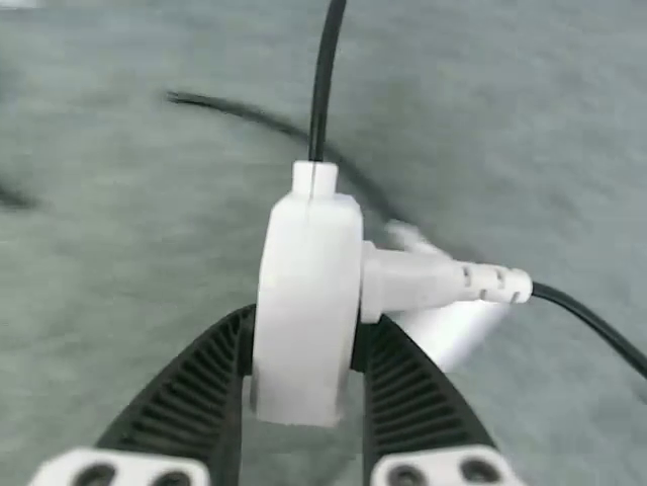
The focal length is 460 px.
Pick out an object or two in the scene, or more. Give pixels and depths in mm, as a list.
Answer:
- plug (445, 278): 126 mm

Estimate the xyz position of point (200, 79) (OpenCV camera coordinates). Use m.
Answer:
(-0.054, -0.073, 0.210)

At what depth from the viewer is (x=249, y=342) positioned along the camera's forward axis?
4.57 inches

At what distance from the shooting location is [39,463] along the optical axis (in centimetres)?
19.0

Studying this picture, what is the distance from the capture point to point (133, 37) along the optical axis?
0.205 metres

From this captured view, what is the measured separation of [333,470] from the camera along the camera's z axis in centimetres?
21.7

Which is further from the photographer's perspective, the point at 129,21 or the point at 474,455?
the point at 129,21

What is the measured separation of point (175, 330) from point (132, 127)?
0.301ft

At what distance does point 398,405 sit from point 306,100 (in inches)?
6.44

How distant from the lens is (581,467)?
247mm

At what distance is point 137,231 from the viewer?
0.663ft

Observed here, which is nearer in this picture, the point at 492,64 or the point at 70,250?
the point at 70,250

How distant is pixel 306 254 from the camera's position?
0.358 ft

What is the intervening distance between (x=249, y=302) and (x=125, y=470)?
141 mm

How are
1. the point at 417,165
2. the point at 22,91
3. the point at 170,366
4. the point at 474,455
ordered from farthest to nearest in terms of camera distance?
the point at 417,165
the point at 22,91
the point at 170,366
the point at 474,455

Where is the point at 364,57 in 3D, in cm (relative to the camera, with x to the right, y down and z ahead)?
(2.3, -9.0, 22.8)

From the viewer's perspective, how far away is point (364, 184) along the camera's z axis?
22.6cm

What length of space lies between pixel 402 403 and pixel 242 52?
17.9cm
